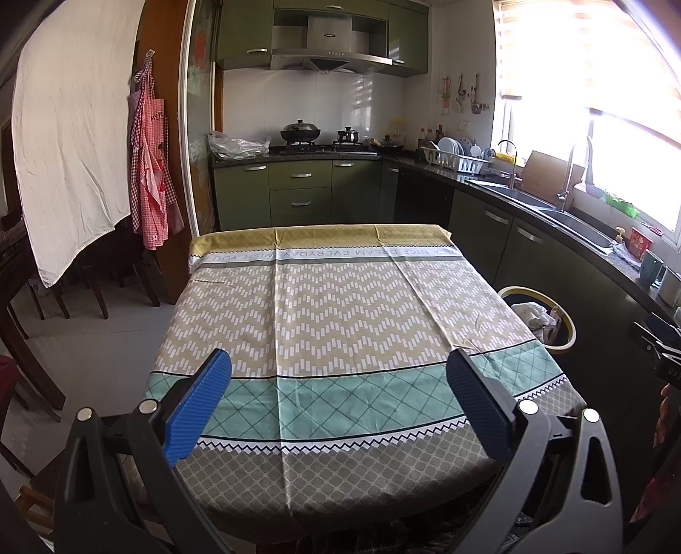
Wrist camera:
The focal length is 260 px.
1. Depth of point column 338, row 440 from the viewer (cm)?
roughly 23.0 cm
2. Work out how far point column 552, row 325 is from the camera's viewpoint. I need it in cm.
roughly 45.9 cm
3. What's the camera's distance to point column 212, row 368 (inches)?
roughly 3.4 in
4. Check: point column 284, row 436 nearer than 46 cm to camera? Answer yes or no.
yes
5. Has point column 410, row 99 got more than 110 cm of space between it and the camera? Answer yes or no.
yes
